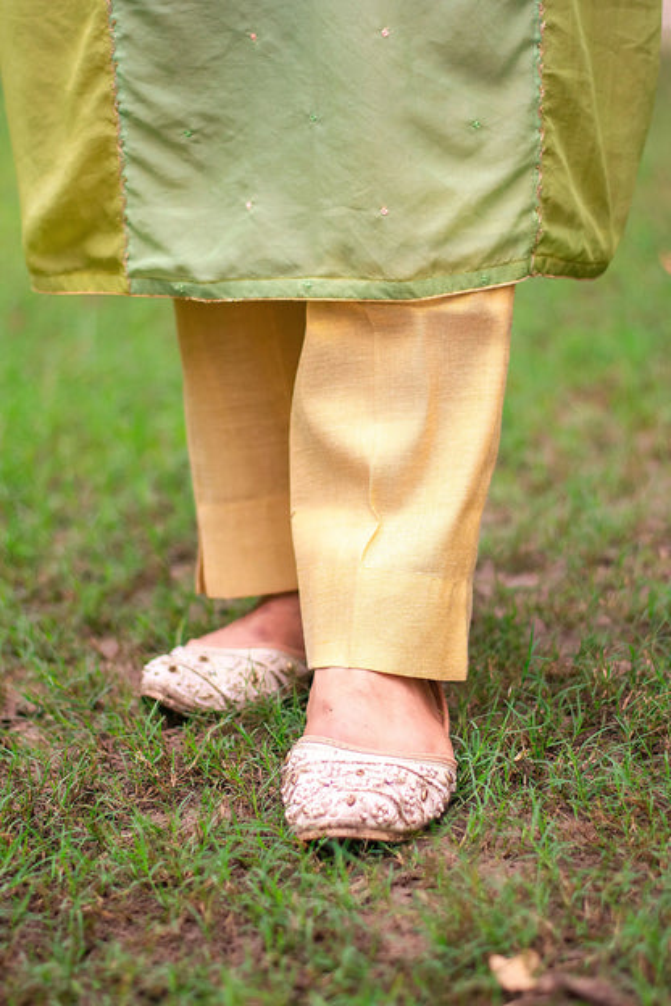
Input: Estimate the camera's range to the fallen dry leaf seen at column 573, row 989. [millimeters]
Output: 778 millimeters
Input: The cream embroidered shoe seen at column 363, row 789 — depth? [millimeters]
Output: 891 millimeters
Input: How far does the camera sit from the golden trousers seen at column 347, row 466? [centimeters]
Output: 92.8 centimeters
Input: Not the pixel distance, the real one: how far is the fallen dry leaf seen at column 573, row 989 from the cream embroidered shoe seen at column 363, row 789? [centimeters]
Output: 16.2 centimeters
